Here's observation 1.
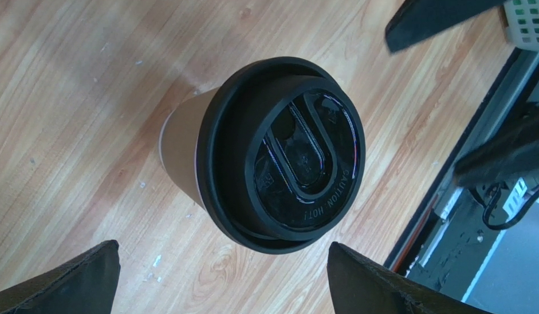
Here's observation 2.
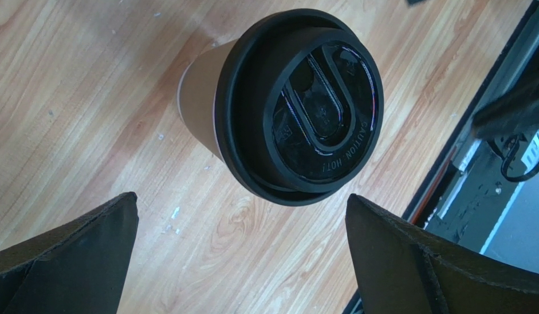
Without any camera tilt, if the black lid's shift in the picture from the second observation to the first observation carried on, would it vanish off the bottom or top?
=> bottom
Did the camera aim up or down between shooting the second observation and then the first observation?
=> up
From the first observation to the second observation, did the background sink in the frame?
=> no
